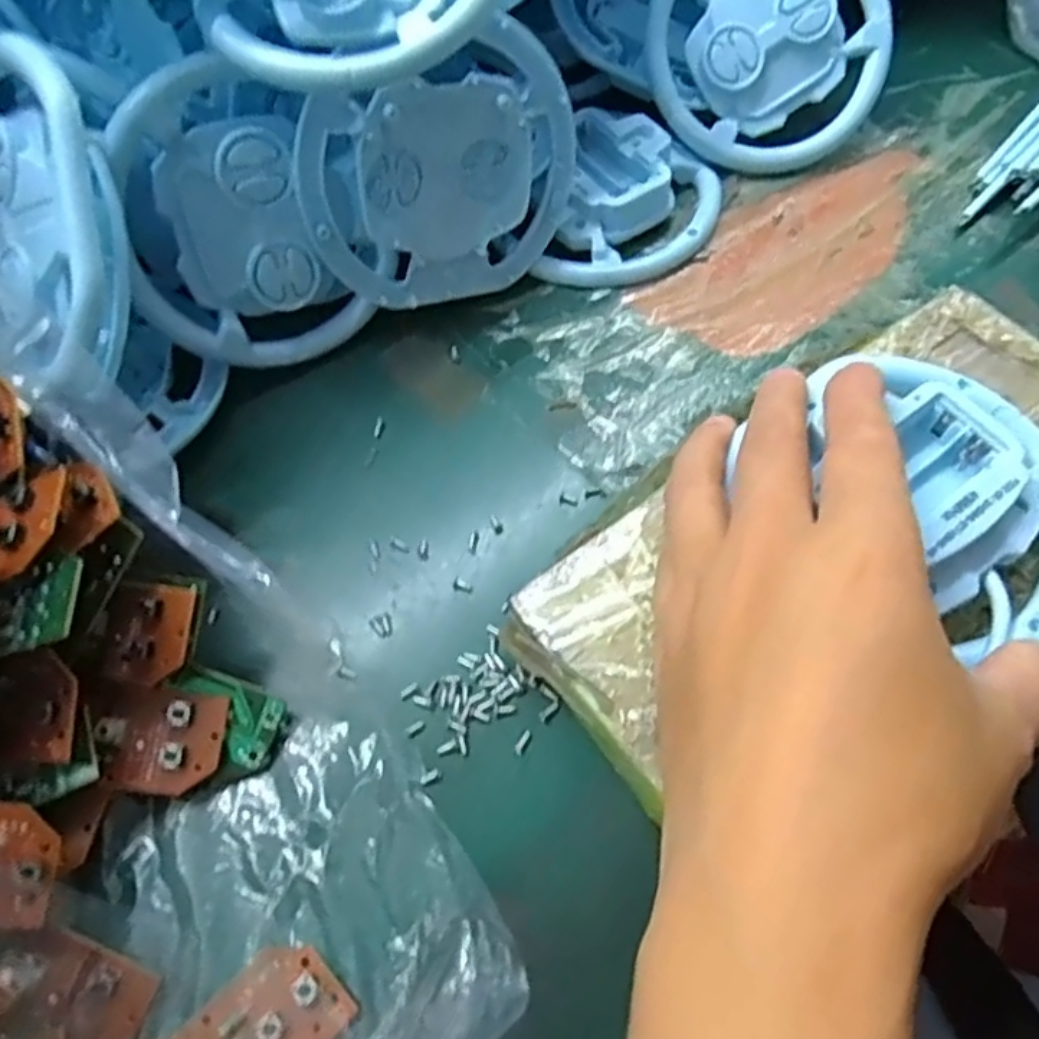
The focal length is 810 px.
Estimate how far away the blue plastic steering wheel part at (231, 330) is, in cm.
28.7
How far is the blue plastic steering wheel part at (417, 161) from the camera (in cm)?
29.9
